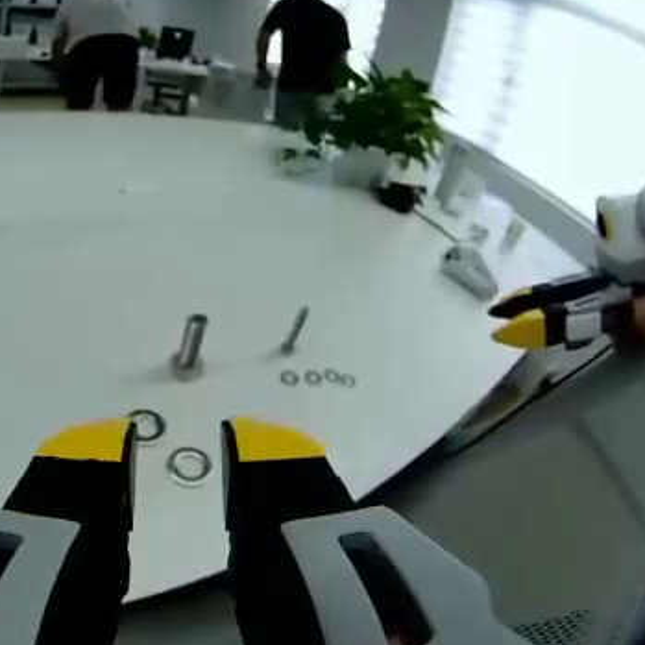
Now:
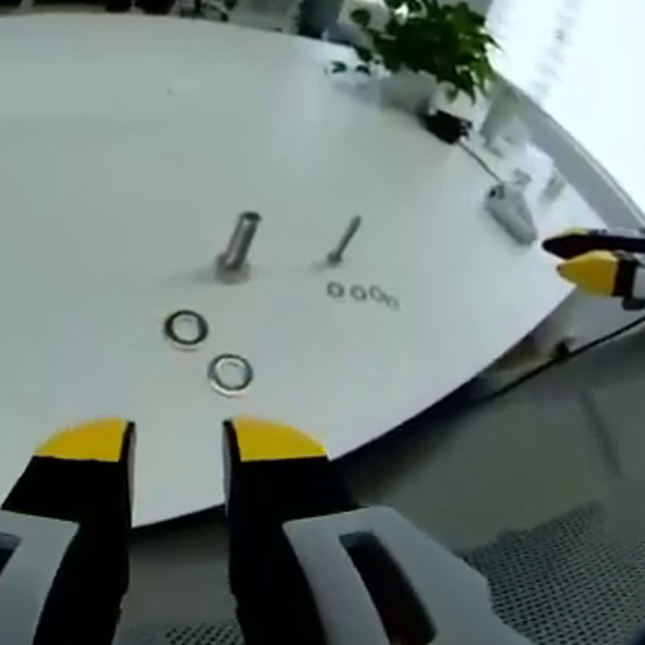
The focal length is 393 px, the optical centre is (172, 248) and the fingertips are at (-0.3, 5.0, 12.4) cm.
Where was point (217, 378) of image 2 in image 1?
[177, 471]
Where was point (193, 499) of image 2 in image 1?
[177, 577]
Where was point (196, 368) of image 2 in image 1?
[156, 462]
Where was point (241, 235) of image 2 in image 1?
[191, 336]
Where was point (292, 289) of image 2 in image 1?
[247, 381]
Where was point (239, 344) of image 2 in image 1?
[196, 438]
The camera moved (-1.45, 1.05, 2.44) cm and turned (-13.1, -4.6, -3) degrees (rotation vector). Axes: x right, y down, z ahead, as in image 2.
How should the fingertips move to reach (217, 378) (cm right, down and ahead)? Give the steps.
Match in image 1: (177, 471)
Lens distortion: too large to triangulate
Depth by eye ≈ 28.1 cm
Right of the camera ≈ 3.4 cm
Down from the camera ≈ 9.7 cm
From the fingertips = (right, down, depth) − fingertips = (3.4, 9.7, 28.1) − (-0.3, 5.0, 12.4) = (3.7, 4.7, 15.7) cm
Is that point where the fingertips would close? no
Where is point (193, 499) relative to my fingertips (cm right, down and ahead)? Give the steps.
Match in image 1: (177, 577)
Lens distortion: too large to triangulate
Depth by eye ≈ 21.5 cm
Right of the camera ≈ 1.3 cm
Down from the camera ≈ 16.1 cm
From the fingertips = (right, down, depth) − fingertips = (1.3, 16.1, 21.5) − (-0.3, 5.0, 12.4) = (1.6, 11.1, 9.1) cm
Is that point where the fingertips would close? no
